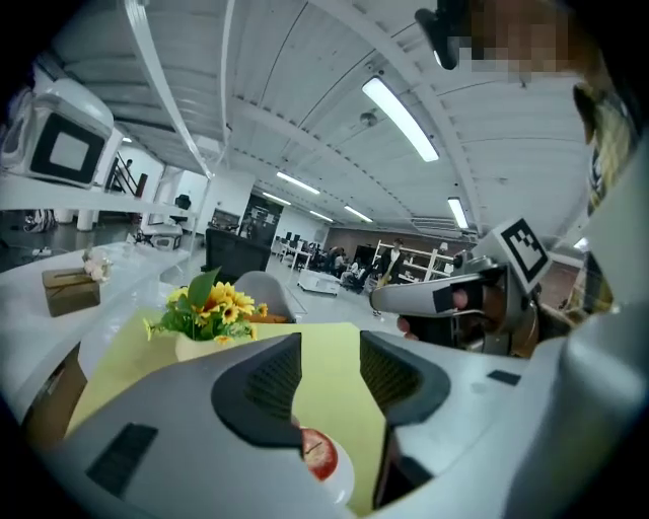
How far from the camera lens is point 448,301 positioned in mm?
110

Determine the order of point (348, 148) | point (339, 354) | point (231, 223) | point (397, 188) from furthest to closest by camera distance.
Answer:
point (231, 223)
point (397, 188)
point (348, 148)
point (339, 354)

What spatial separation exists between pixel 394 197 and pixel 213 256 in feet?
13.085

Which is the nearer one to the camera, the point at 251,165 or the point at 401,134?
the point at 401,134

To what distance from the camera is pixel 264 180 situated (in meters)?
5.100

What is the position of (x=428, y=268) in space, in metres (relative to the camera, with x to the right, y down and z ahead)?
(2.686, 0.269, 3.610)

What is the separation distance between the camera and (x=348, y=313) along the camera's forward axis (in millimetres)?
3145

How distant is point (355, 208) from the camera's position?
4.911 metres

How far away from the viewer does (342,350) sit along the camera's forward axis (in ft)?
1.539

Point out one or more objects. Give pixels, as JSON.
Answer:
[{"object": "apple", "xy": [316, 453]}, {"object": "plate", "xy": [347, 479]}]

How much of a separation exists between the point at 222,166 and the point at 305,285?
4713 mm

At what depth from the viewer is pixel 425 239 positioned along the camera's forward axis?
4324mm

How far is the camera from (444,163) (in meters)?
1.782

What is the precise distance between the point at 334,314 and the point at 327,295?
110.1cm

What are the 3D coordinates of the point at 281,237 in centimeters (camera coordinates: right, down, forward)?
(-167.1, -74.7, 544.9)

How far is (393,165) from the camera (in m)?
2.412

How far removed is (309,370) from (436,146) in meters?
2.684

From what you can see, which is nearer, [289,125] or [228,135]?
[228,135]
